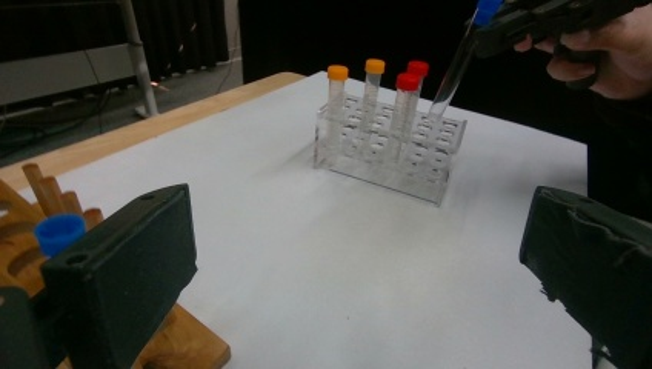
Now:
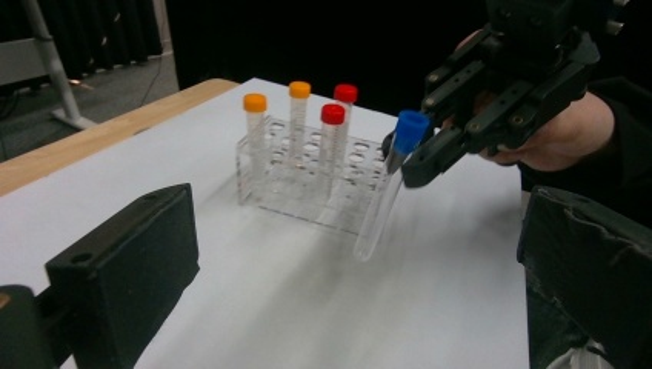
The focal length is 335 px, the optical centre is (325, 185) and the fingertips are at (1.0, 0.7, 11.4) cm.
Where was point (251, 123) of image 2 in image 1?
[332, 93]
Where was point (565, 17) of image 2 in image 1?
out of view
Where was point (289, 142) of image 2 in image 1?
[362, 113]
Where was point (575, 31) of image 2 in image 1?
out of view
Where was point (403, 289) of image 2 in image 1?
[465, 245]
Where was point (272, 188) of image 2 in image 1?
[345, 154]
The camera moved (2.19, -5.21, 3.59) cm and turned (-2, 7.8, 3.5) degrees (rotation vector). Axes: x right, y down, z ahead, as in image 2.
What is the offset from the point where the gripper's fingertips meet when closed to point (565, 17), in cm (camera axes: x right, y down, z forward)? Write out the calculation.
Same point in image 1: out of view, so can't triangulate
Depth ≈ 17.3 cm
Right of the camera ≈ 12.5 cm
Down from the camera ≈ -8.8 cm
From the fingertips = (right, down, depth) - fingertips = (12.5, -8.8, 17.3) - (1.0, 0.7, 11.4) = (11.5, -9.5, 5.9) cm
Would the fingertips close on that exact spot? no
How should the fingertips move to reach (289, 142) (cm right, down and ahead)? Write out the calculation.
Same point in image 1: (362, 113)
Lens distortion: small
Corrected for the turn = (362, 113) rotated by (2, -7.8, -3.5) degrees = (312, 100)
Shift in y = 100 - 142 = -42 px
Pixels from centre = 100 - 185 = -85 px
Depth = (focal length × move down - pixels from centre × move ahead) / shift = (335 × (-5.21) - (-85) × 3.59) / (-42) = (-1745.35 - (-305.15)) / (-42) = -1440.2 / (-42) = 34.3 cm
Right of the camera = (x - centre x) × depth / focal length = (289 - 325) × 34.3 / 335 = -3.7 cm
Down from the camera = (y - centre y) × depth / focal length = (142 - 185) × 34.3 / 335 = -4.4 cm
From the fingertips = (right, down, depth) - fingertips = (-3.7, -4.4, 34.3) - (1.0, 0.7, 11.4) = (-4.7, -5.1, 22.9) cm
Would the fingertips close on that exact spot? no
